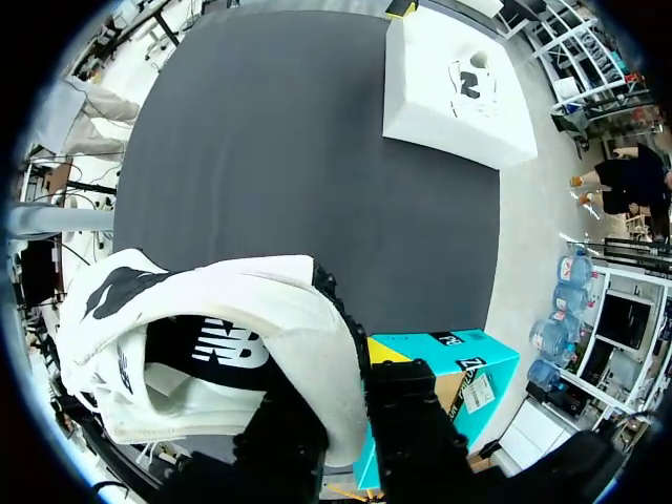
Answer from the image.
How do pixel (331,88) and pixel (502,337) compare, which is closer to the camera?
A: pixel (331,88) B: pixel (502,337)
A: pixel (331,88)
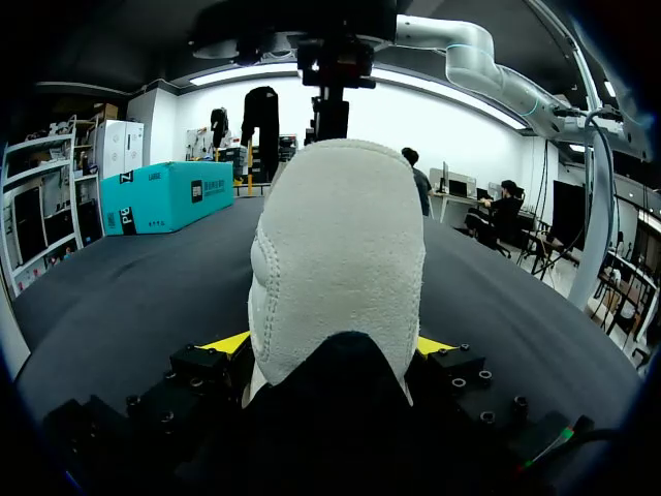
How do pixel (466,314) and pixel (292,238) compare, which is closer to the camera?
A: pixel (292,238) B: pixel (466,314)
A: pixel (292,238)
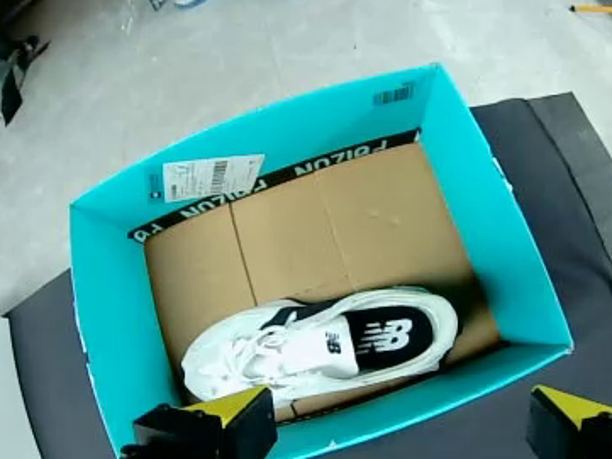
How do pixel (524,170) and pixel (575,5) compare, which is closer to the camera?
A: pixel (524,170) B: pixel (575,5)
A: pixel (524,170)
